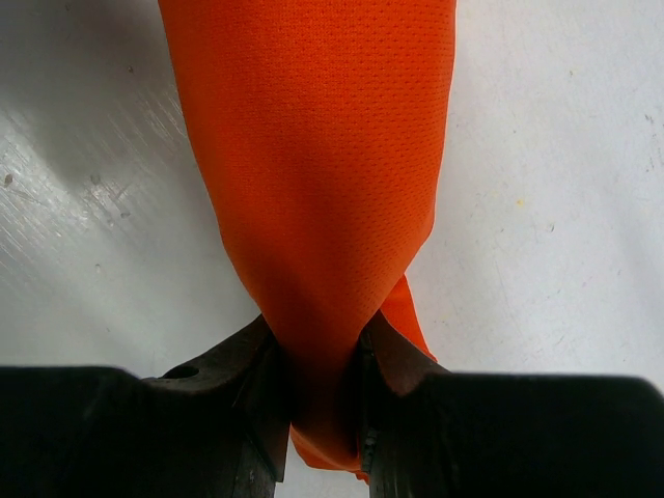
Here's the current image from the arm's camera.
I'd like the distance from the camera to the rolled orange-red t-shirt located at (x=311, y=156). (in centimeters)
8.2cm or so.
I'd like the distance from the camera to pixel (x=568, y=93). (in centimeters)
16.0cm or so.
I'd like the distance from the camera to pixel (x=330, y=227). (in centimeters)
8.8cm or so.
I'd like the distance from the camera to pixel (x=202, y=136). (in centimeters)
8.7cm or so.
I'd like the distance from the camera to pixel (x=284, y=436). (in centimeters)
11.5cm or so.
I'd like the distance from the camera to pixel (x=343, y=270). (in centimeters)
9.3cm or so.
